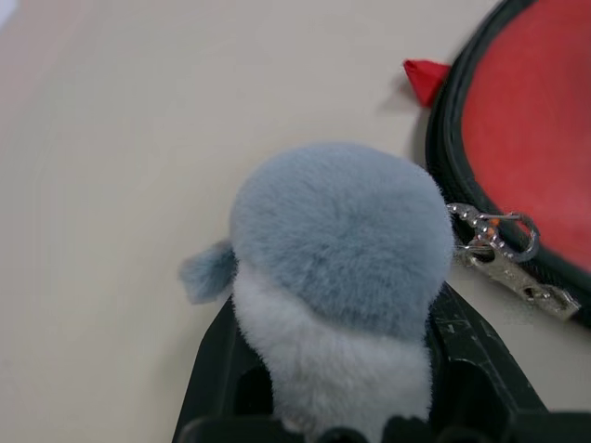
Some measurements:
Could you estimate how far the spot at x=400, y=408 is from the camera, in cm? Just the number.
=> 6.2
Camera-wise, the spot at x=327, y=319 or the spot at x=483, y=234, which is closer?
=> spot at x=327, y=319
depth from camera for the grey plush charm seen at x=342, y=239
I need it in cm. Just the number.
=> 6.6
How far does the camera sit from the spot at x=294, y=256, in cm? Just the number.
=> 6.6
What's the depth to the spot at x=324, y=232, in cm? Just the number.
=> 6.7
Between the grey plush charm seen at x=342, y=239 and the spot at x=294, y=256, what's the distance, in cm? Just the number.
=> 0.9
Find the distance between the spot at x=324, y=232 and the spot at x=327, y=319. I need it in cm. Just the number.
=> 1.5
